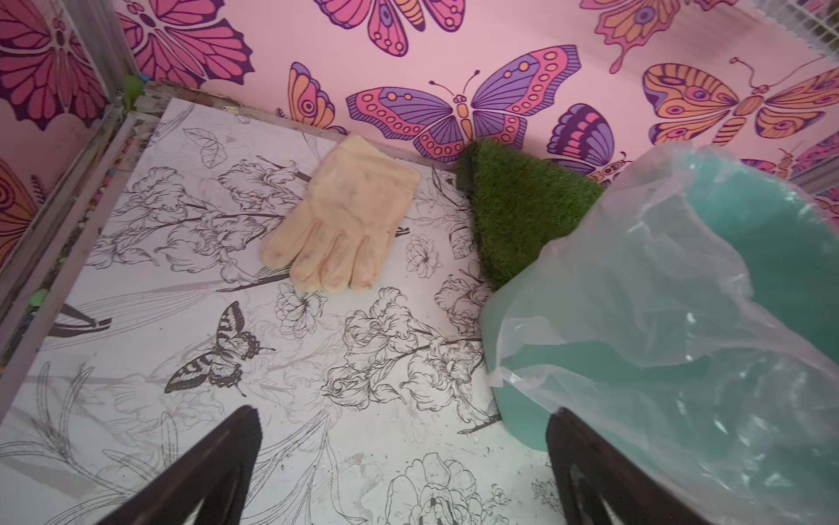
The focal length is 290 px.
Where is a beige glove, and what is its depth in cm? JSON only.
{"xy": [339, 228], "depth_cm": 38.5}
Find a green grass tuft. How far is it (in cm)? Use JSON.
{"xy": [531, 197], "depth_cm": 49.9}
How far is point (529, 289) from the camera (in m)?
0.274
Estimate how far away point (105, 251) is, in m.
0.295
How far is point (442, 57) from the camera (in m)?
0.405
